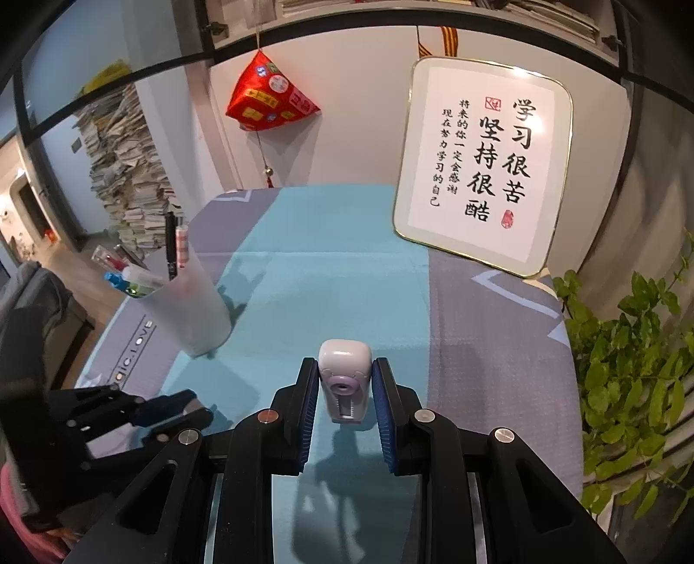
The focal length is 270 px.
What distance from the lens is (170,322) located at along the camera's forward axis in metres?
0.200

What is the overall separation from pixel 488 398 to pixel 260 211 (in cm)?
41.1

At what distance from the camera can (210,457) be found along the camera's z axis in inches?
2.42

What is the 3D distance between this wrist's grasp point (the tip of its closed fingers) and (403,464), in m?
0.067

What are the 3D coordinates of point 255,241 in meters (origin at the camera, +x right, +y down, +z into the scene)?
(-0.125, -0.078, 0.357)

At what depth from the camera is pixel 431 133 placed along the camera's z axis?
9.88 inches

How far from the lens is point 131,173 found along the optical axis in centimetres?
80.8

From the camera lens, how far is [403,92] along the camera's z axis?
42.9 centimetres

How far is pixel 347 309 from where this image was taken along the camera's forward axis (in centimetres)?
26.1

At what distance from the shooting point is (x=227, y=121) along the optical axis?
55.9 centimetres

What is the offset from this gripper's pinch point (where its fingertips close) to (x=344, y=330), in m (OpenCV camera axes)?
(-0.002, -0.005, 0.115)

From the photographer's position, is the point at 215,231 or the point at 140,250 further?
the point at 140,250

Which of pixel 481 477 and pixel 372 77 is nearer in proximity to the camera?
pixel 481 477

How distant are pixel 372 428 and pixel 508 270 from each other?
222mm

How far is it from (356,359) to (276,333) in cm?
15.6

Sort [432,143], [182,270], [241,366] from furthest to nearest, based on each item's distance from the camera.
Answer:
[432,143], [241,366], [182,270]

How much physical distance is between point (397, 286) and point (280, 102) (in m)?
0.456

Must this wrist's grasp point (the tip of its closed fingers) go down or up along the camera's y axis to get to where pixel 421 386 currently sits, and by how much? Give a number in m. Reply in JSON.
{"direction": "down", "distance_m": 0.035}

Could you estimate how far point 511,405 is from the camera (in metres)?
0.174

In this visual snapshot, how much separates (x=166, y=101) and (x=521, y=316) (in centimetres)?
89.1

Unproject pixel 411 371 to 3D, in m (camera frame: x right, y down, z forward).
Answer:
(0.055, 0.061, 0.210)

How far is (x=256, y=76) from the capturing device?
0.385 meters

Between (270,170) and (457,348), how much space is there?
0.529m

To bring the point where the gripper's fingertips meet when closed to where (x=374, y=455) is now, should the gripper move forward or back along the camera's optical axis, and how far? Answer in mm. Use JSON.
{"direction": "forward", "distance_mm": 39}

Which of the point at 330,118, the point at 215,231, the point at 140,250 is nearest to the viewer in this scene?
the point at 215,231

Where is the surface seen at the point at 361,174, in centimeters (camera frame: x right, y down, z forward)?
(4.0, -30.3, 61.3)
